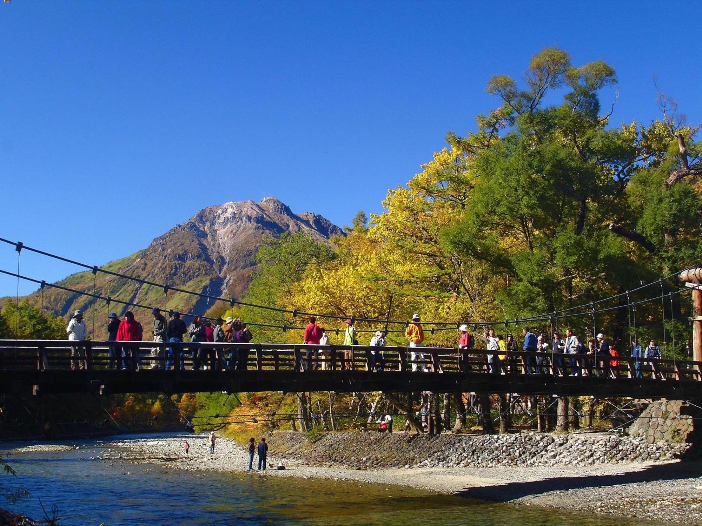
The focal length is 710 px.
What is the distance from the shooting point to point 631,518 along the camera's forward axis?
17.9m

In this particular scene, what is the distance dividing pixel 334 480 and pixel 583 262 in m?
13.1

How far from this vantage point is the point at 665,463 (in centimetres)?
2392

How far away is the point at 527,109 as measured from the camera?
33.7 m

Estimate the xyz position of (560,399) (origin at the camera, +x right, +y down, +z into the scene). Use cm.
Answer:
(853, 556, 2906)

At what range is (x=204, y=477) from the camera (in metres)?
32.2

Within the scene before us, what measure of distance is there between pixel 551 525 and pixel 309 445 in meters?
21.7

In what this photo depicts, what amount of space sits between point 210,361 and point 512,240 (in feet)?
60.7

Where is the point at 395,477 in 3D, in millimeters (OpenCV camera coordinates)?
(1717, 8378, 27797)

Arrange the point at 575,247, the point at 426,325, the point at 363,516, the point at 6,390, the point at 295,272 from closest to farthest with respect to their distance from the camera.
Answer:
the point at 6,390
the point at 363,516
the point at 575,247
the point at 426,325
the point at 295,272

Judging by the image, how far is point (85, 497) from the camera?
1013 inches

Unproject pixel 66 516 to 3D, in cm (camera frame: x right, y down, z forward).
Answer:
(-848, 756, 2128)

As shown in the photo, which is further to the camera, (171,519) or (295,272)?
(295,272)

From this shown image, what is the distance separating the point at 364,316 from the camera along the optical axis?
3488cm

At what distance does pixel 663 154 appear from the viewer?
34.1 metres

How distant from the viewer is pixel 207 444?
2041 inches

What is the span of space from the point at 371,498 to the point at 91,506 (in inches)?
364

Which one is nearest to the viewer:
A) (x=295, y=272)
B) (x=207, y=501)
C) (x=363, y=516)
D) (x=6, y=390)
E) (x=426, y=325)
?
(x=6, y=390)

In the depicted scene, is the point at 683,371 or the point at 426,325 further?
the point at 426,325

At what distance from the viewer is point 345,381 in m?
19.5

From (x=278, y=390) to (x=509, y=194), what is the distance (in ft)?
49.9

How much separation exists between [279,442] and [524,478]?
2023 cm
